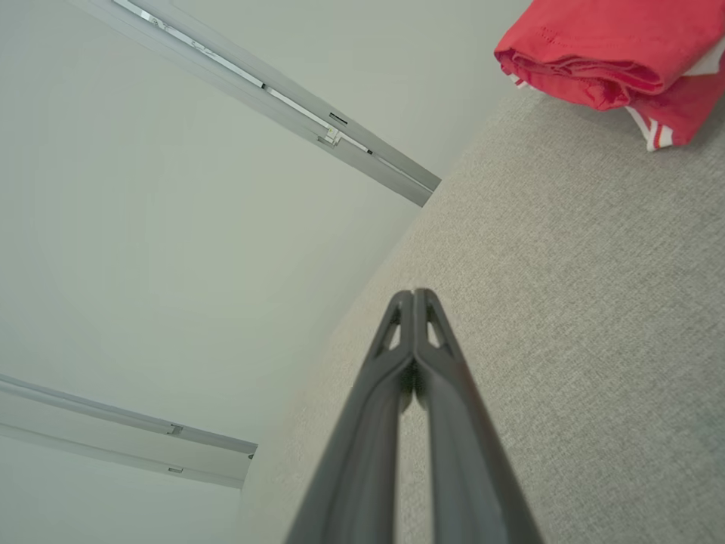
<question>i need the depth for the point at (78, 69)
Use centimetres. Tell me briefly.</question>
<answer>The point at (78, 69) sits 57.6 cm from the camera.</answer>
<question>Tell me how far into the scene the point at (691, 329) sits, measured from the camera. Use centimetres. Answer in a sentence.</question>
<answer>In this image, the depth of the point at (691, 329) is roughly 13.8 cm.</answer>
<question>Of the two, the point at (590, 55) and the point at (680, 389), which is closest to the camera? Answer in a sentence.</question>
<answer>Looking at the point at (590, 55) and the point at (680, 389), what sits nearer the lens is the point at (680, 389).</answer>
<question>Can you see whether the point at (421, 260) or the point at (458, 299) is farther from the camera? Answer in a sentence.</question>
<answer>Seen from the camera, of the point at (421, 260) and the point at (458, 299) the further one is the point at (421, 260).</answer>
